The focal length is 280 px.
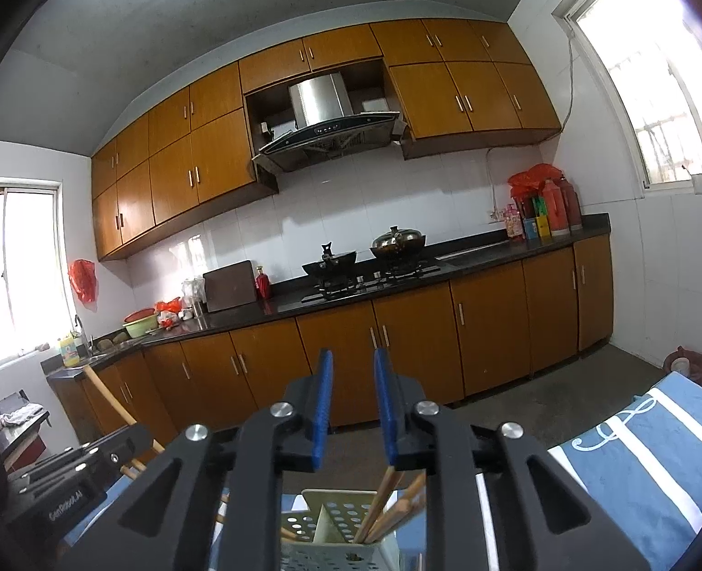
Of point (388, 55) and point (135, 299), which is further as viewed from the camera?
point (135, 299)

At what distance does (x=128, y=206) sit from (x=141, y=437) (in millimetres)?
2151

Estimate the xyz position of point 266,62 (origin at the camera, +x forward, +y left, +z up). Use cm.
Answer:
(132.7, 54.9, 144.0)

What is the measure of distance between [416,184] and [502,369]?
126.9cm

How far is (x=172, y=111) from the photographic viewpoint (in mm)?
1395

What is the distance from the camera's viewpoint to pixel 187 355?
4.591 feet

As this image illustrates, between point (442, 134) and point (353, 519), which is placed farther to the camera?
point (442, 134)

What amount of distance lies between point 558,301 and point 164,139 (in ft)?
8.803

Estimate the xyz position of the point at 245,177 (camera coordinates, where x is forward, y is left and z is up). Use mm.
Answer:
(1443, 605, 619)

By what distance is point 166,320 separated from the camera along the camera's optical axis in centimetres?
177.6

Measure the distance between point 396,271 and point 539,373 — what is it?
42.91 inches

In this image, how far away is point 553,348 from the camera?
128.0 cm

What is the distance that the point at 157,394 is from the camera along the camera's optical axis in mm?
1452

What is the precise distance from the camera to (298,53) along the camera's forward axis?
4.297 ft

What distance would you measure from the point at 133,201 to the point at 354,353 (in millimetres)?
1847

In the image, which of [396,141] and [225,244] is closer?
[396,141]

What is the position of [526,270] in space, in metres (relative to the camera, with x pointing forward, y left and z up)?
(1.230, -0.893, 0.076)

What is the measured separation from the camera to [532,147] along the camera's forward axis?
1.640m

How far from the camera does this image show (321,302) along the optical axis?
1.319 metres

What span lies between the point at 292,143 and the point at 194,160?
0.681m

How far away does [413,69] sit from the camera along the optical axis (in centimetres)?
129.4

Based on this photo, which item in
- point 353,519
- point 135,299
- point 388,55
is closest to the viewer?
point 353,519

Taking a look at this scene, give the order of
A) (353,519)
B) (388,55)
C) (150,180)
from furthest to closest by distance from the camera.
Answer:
1. (150,180)
2. (388,55)
3. (353,519)
